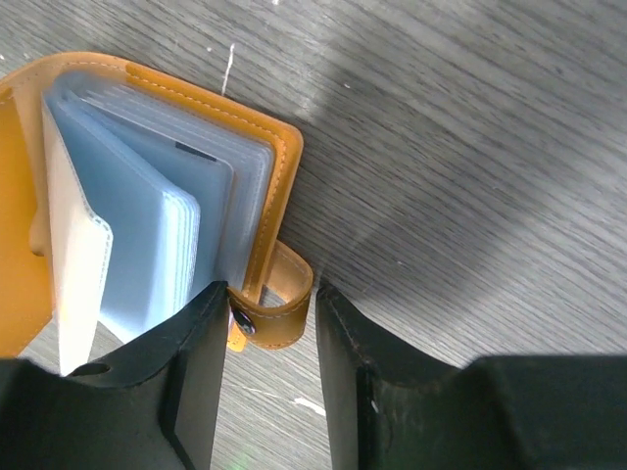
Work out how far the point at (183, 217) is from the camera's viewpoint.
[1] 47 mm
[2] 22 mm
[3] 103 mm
[3] 103 mm
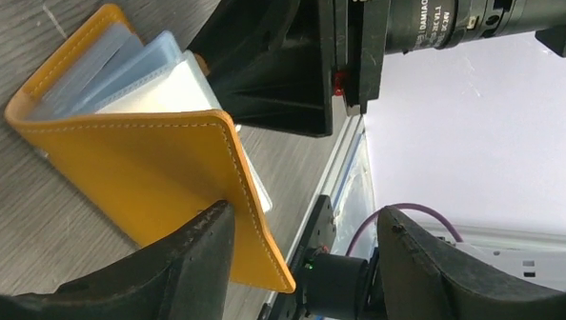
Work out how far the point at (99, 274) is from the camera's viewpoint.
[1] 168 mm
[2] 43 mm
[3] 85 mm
[3] 85 mm
